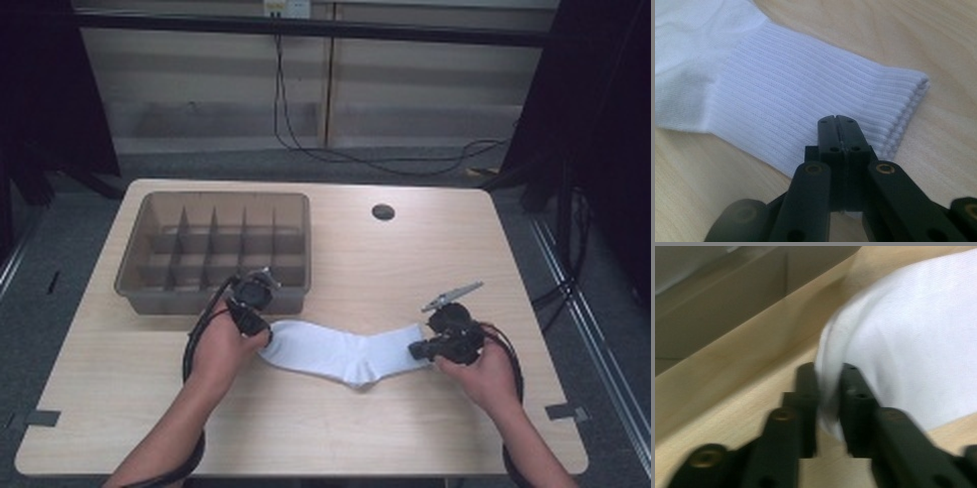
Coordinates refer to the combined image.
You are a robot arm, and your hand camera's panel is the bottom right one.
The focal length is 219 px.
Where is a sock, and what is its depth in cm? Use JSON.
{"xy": [935, 337], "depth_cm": 10.4}
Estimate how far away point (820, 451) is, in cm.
11.7
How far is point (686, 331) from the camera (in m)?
0.076
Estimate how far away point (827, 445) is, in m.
0.117
